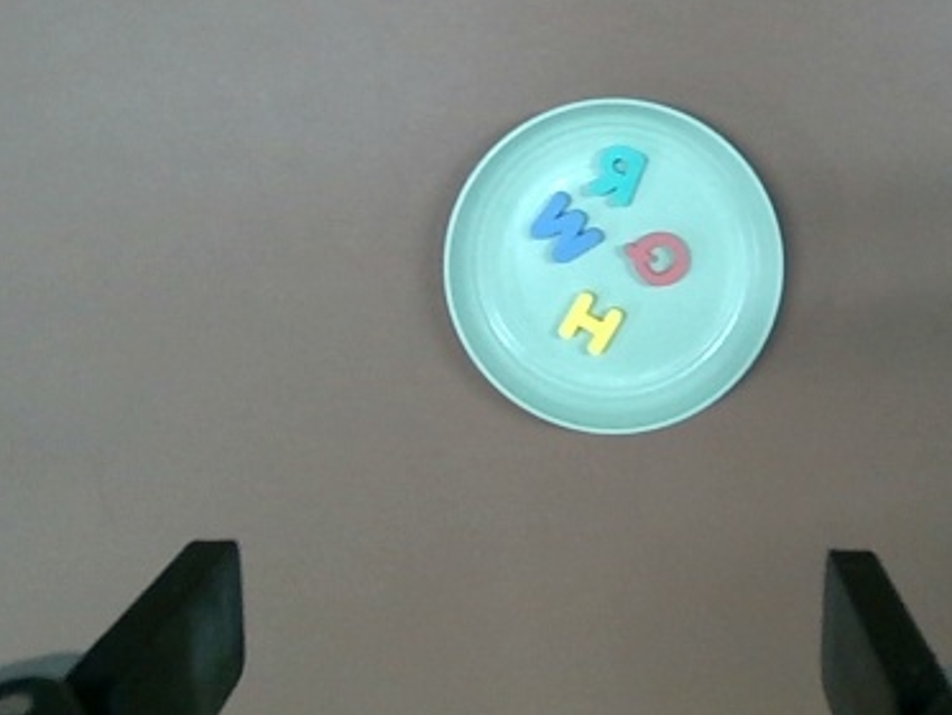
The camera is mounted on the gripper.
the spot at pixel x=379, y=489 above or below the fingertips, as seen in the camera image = above
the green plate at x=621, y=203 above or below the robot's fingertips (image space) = above
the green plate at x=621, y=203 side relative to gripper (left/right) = right
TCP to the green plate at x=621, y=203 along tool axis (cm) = 44.1
